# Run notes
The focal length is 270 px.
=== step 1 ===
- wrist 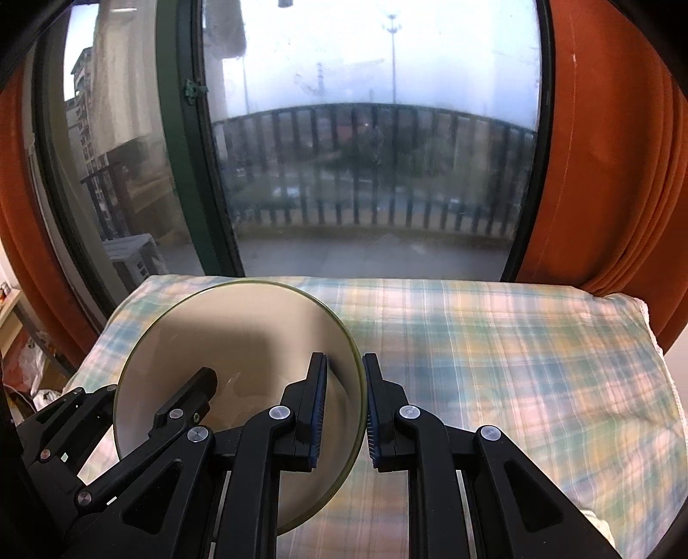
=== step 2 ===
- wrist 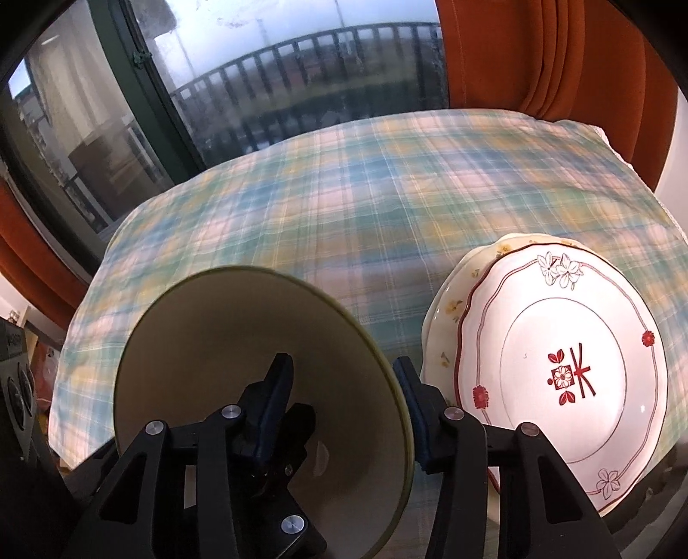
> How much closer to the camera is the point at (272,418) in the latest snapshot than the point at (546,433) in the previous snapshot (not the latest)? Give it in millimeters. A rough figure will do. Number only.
133
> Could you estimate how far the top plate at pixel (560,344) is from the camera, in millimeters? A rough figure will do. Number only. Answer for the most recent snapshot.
126
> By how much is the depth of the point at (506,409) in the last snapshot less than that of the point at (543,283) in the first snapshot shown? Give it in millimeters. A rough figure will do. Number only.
296
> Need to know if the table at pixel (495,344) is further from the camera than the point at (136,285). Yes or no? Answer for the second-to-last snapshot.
No.
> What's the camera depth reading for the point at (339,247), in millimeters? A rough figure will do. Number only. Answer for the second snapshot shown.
247
